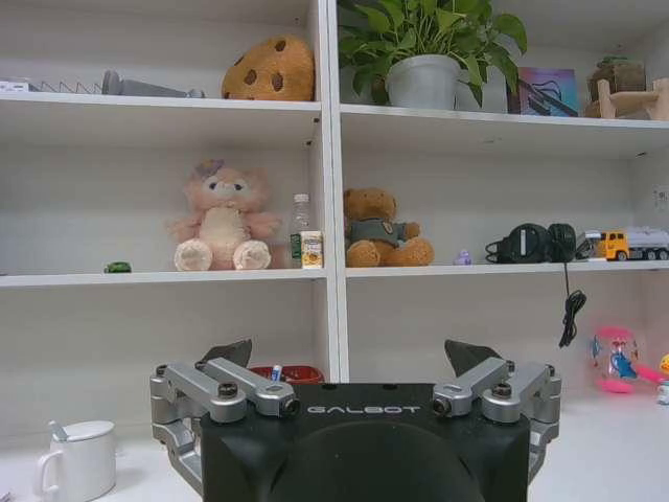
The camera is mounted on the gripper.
Operator: If I'm looking through this camera, how far away is the tiny green toy car at [118, 268]?
a. 539 millimeters
b. 771 millimeters
Robot: b
Operator: What's the distance to the white ceramic mug at [79, 460] from the camera position?
a. 357 millimeters
b. 600 millimeters
Robot: b
Operator: How far away from the viewer does the spot at pixel [69, 89] sit?
a. 217 millimeters
b. 102 millimeters
c. 464 millimeters
d. 990 millimeters
Robot: d
